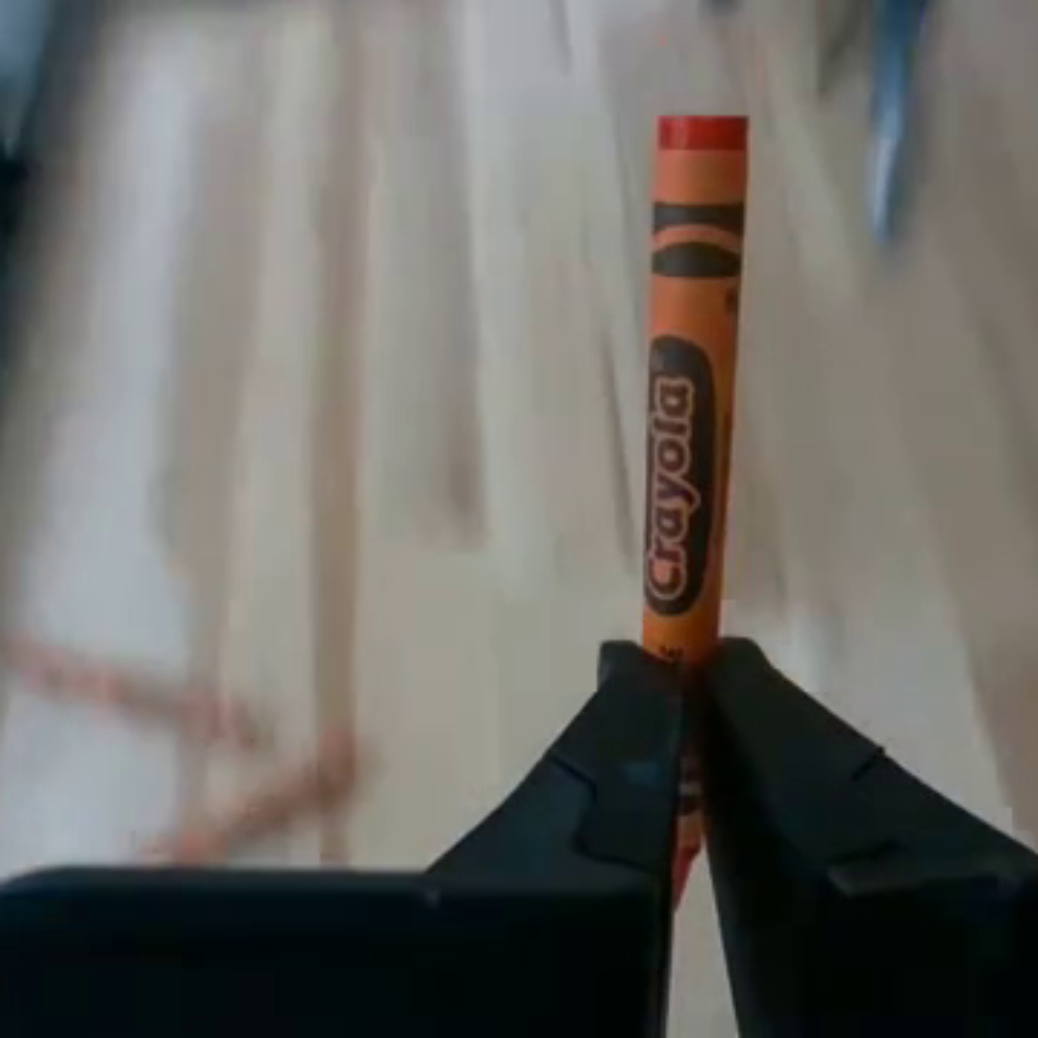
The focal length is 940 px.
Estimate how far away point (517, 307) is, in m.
0.347
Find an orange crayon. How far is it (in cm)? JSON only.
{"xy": [702, 160], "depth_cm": 8.6}
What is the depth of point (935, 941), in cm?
4.6
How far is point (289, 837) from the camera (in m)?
0.265
